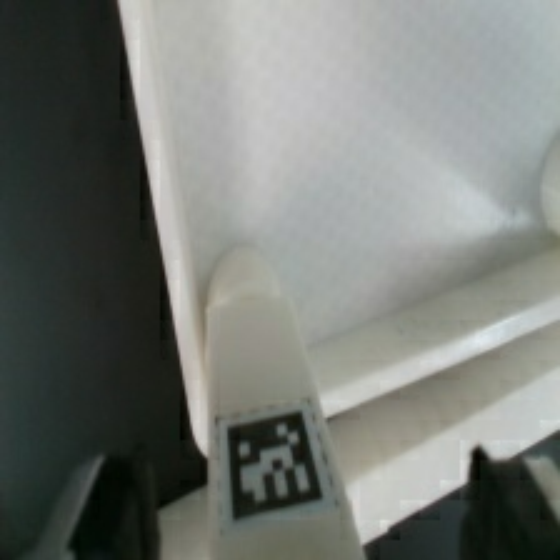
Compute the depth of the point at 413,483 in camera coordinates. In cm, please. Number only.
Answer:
18.1
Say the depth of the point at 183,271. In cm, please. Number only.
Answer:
14.9
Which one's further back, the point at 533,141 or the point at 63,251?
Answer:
point at 533,141
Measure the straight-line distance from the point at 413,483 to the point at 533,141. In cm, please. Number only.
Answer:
10.9
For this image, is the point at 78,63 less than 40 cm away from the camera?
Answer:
Yes.
